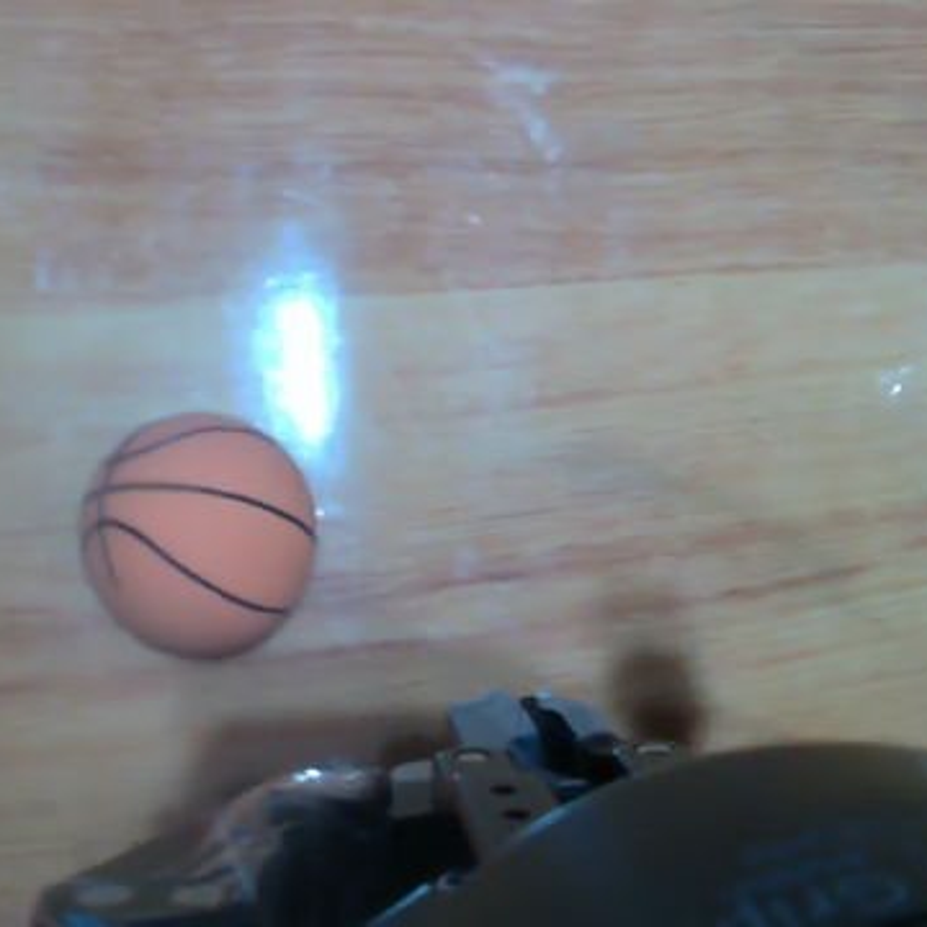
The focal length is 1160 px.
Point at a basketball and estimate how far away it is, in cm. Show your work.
Pixel: (196, 505)
Opposite edges: (115, 450), (285, 619)
Span in pixels = sqrt((285 - 115)**2 + (619 - 450)**2) = 240 px
Physical span ~ 5.9 cm
Distance from the camera = focal length * physical span / span in pixels = 1160 * 5.9 / 240 = 28.5 cm
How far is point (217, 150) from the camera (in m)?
0.336
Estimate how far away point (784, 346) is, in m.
0.341
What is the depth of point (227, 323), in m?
0.334
